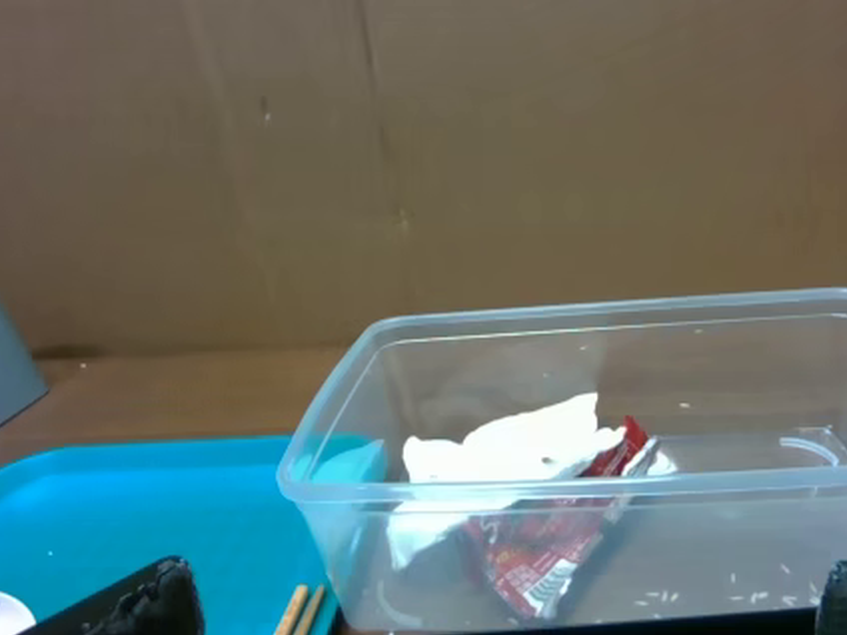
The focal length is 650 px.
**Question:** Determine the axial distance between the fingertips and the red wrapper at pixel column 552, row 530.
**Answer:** 15 cm

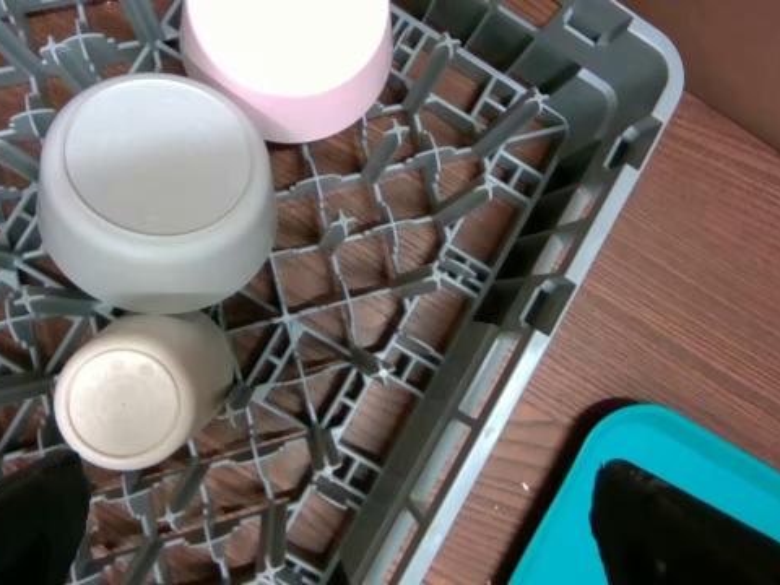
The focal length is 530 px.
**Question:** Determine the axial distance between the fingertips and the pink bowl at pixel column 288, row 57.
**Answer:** 21 cm

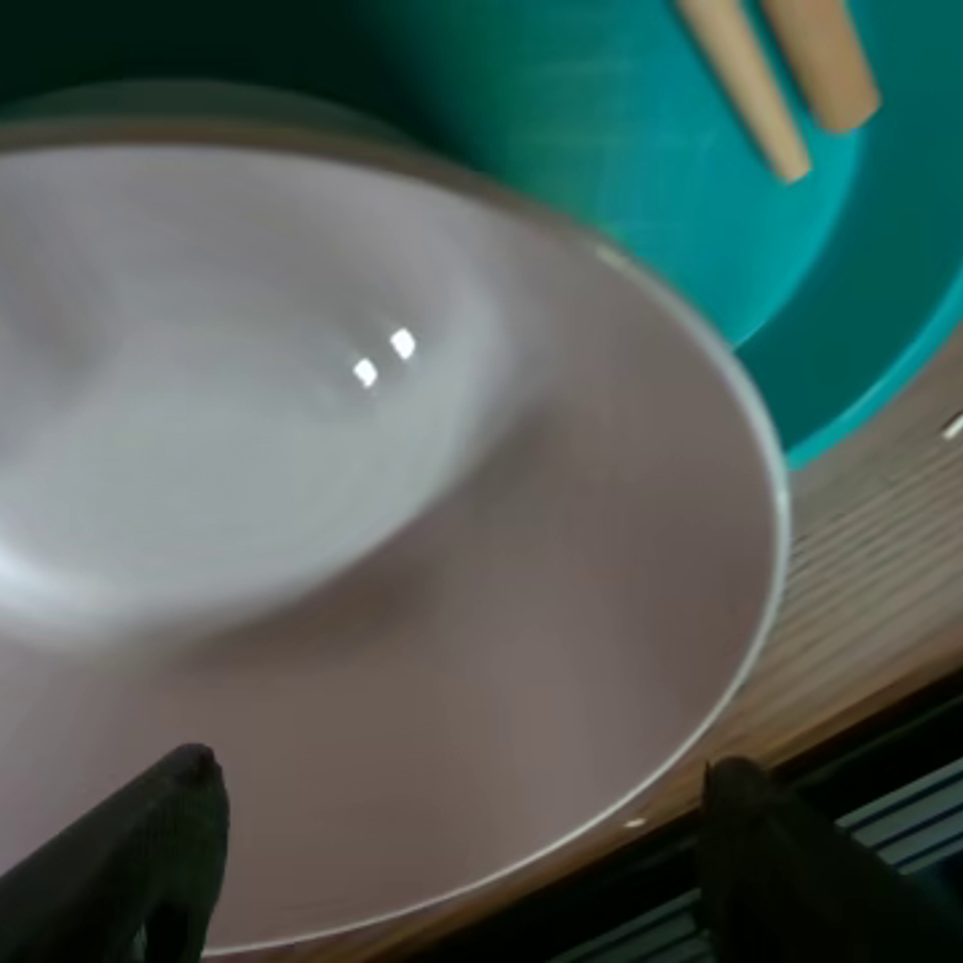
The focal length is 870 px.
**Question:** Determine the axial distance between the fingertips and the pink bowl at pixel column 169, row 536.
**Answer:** 4 cm

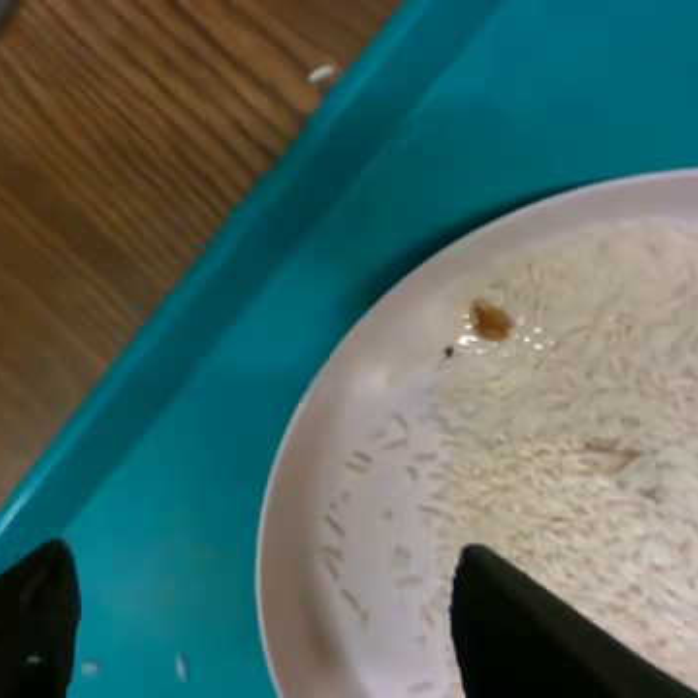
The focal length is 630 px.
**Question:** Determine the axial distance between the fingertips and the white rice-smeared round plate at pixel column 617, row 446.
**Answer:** 5 cm

